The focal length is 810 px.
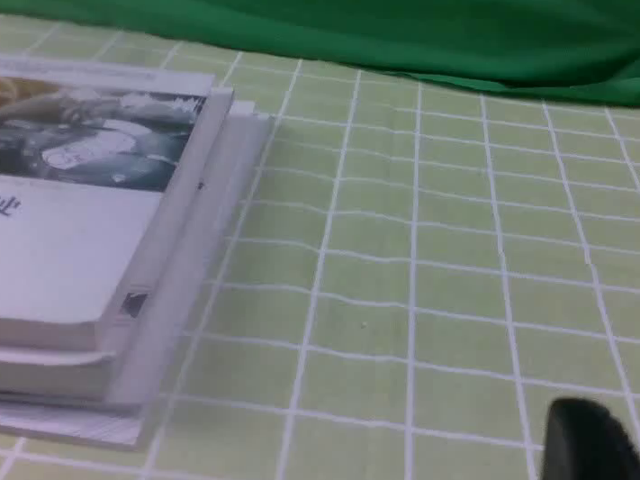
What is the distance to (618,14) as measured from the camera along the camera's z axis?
0.587 m

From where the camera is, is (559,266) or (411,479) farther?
(559,266)

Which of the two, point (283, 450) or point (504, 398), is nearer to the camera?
point (283, 450)

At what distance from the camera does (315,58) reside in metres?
0.628

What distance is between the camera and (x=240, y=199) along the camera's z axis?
45.0cm

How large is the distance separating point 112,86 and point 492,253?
23.2 cm

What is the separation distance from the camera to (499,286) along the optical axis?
1.307 feet

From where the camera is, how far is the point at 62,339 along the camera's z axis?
298 millimetres

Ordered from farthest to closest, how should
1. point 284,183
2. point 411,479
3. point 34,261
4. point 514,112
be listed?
point 514,112, point 284,183, point 34,261, point 411,479

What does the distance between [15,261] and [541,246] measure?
0.259 m

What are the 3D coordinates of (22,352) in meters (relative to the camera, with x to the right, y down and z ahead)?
(-0.106, 0.040, 0.299)

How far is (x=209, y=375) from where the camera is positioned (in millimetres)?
332

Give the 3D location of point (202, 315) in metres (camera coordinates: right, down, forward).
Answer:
(-0.052, 0.033, 0.364)

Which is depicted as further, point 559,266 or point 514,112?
point 514,112

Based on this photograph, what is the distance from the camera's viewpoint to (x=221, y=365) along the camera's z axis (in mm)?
338

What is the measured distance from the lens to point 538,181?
49.4cm

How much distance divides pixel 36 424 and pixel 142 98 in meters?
0.214

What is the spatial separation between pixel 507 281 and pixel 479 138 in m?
0.162

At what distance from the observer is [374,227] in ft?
1.429

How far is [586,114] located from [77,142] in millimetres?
358

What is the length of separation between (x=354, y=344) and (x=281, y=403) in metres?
0.048

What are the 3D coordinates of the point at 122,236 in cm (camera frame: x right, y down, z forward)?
(-8.2, -0.1, 34.8)

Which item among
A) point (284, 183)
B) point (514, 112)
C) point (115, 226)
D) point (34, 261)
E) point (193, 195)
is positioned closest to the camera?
point (34, 261)
